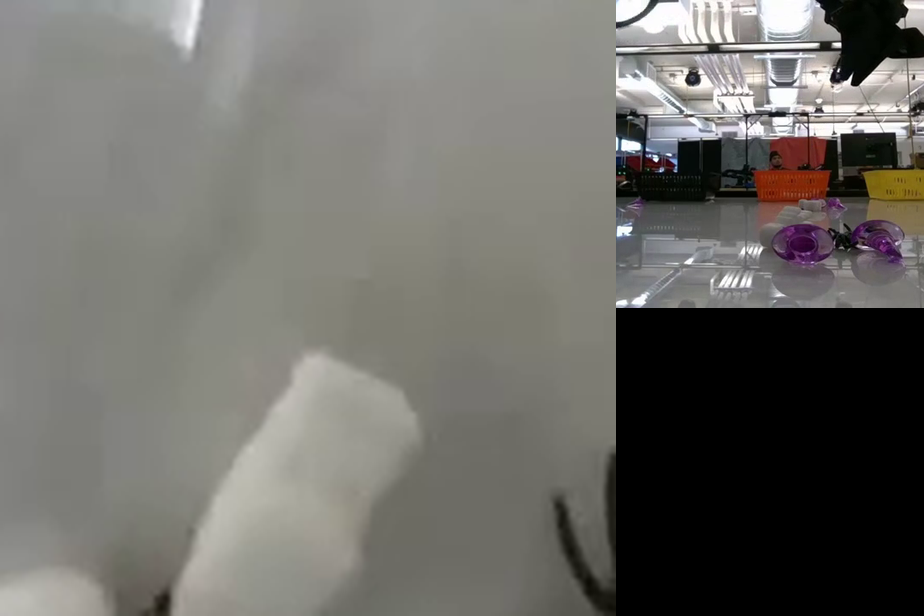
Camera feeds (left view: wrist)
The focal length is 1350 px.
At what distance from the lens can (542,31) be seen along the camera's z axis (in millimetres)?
128

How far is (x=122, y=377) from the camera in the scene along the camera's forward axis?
123 mm

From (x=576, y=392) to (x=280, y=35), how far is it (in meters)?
0.043

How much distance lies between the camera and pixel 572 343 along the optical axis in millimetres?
131

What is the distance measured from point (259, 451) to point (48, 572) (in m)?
0.021

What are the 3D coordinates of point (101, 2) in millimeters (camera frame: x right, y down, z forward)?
(-16, -25, 120)

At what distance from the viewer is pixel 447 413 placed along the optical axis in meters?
0.129

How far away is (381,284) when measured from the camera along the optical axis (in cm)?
12.7

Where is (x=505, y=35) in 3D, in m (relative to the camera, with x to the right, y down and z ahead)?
(0.019, -0.025, 0.127)

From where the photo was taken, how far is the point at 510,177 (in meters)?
0.128

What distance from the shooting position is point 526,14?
0.127 m

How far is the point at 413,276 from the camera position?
127 mm

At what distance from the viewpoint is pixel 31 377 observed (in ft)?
0.399

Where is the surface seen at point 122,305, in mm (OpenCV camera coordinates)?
(-15, 0, 122)
